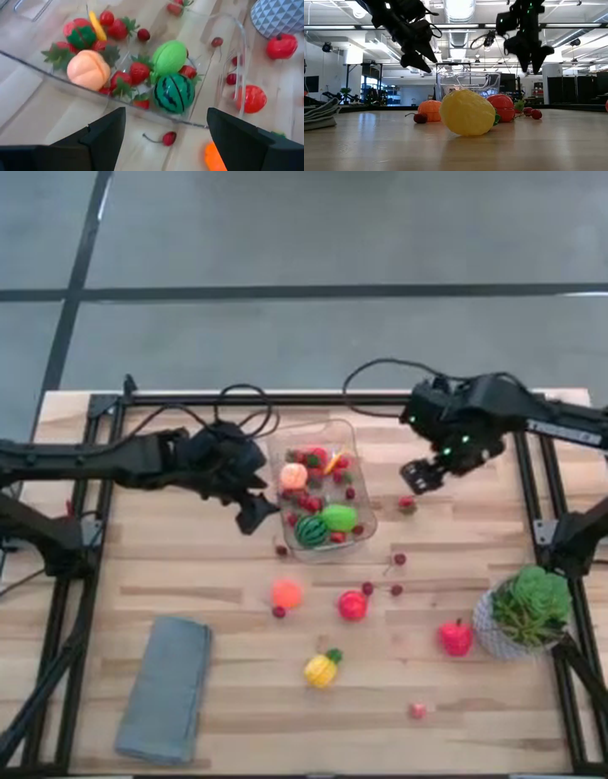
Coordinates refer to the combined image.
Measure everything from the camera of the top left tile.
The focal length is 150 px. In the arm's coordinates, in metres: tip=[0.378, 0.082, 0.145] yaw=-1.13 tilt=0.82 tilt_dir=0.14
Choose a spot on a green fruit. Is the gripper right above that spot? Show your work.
Green fruit: pixel (168, 57)
Going straight down, the gripper lands at: (133, 136)
Gap right in the picture: about 0.039 m
Gap up in the picture: about 0.112 m
Picture right, in the arm's axes = (cos(yaw), sin(yaw)) = (cos(-1.13), sin(-1.13)) = (0.427, -0.904)
Picture up, in the arm's axes = (-sin(yaw), cos(yaw)) = (0.904, 0.427)
Move = gap right * picture right + gap up * picture up = 0.039 * (0.427, -0.904) + 0.112 * (0.904, 0.427) = (0.118, 0.013) m
Target = tip + move = (0.378, 0.082) + (0.118, 0.013) = (0.496, 0.095) m
Length of the move = sqrt(0.118^2 + 0.013^2) = 0.119 m
Lined up (within 0.02 m)? 0.119 >= 0.02, so no
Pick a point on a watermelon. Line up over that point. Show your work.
Watermelon: pixel (174, 92)
Going straight down, the gripper lands at: (133, 136)
Gap right in the picture: about 0.040 m
Gap up in the picture: about 0.050 m
Picture right, in the arm's axes = (cos(yaw), sin(yaw)) = (cos(-1.13), sin(-1.13)) = (0.427, -0.904)
Picture up, in the arm's axes = (-sin(yaw), cos(yaw)) = (0.904, 0.427)
Move = gap right * picture right + gap up * picture up = 0.040 * (0.427, -0.904) + 0.050 * (0.904, 0.427) = (0.062, -0.015) m
Target = tip + move = (0.378, 0.082) + (0.062, -0.015) = (0.440, 0.067) m
Length of the move = sqrt(0.062^2 + (-0.015)^2) = 0.064 m
Already lined up (within 0.02 m)? 0.064 >= 0.02, so no
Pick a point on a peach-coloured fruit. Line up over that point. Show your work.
Peach-coloured fruit: pixel (88, 69)
Going straight down, the gripper lands at: (133, 136)
Gap right in the picture: about -0.071 m
Gap up in the picture: about 0.071 m
Picture right, in the arm's axes = (cos(yaw), sin(yaw)) = (cos(-1.13), sin(-1.13)) = (0.427, -0.904)
Picture up, in the arm's axes = (-sin(yaw), cos(yaw)) = (0.904, 0.427)
Move = gap right * picture right + gap up * picture up = -0.071 * (0.427, -0.904) + 0.071 * (0.904, 0.427) = (0.034, 0.095) m
Target = tip + move = (0.378, 0.082) + (0.034, 0.095) = (0.412, 0.177) m
Length of the move = sqrt(0.034^2 + 0.095^2) = 0.101 m
Already lined up (within 0.02 m)? 0.101 >= 0.02, so no
